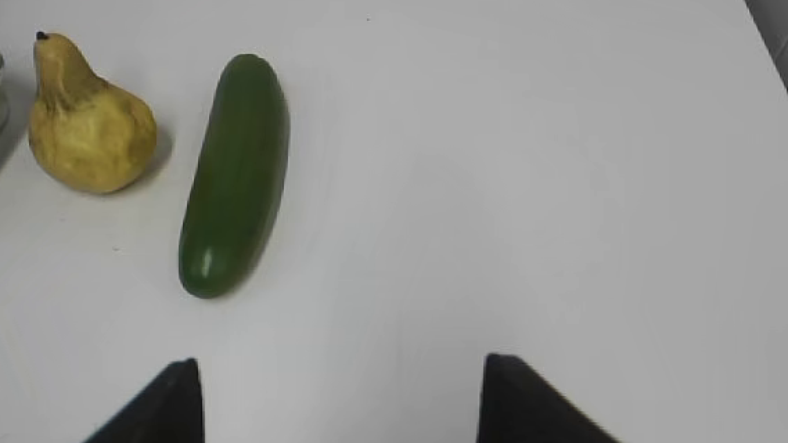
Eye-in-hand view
If this photo were printed on thin paper and viewed from the front, which side would the cucumber be on, right or left?

Left

If the arm swaps the places of the pear and the cucumber, which way does the cucumber travel in the image, right or left?

Left

In which direction, left or right, would the pear travel across the frame if it were brought toward the middle?

Right

